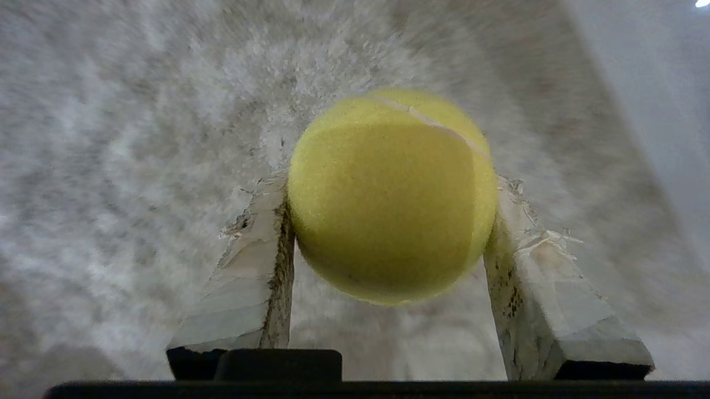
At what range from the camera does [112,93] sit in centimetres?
23.4

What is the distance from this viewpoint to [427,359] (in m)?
0.281

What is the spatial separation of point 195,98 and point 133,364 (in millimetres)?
269

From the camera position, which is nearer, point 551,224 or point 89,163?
point 551,224

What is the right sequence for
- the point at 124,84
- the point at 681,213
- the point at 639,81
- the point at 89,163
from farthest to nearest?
the point at 89,163, the point at 124,84, the point at 681,213, the point at 639,81

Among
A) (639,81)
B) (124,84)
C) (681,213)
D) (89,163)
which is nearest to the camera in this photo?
(639,81)

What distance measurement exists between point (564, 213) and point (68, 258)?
379 millimetres

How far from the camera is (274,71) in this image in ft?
0.700

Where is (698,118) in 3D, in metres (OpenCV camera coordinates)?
(0.185, -0.045, 0.189)

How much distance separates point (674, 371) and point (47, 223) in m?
0.486

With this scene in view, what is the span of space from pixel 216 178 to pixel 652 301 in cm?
30.6

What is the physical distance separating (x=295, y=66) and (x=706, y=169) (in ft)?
0.791

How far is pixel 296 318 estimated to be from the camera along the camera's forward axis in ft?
0.932

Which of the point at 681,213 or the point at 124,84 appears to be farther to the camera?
the point at 124,84

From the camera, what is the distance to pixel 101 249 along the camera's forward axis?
286 mm

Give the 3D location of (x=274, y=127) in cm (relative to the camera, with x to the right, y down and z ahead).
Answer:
(-5.1, -4.7, 22.6)

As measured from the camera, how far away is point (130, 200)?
264 mm

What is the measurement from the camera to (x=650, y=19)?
176mm

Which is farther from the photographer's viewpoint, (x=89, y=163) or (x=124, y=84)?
(x=89, y=163)

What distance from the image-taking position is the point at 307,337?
29.0cm

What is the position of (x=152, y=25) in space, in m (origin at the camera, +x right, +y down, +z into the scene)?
(-0.123, -0.107, 0.214)

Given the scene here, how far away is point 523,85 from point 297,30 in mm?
131

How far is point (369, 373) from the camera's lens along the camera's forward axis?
29.3 cm
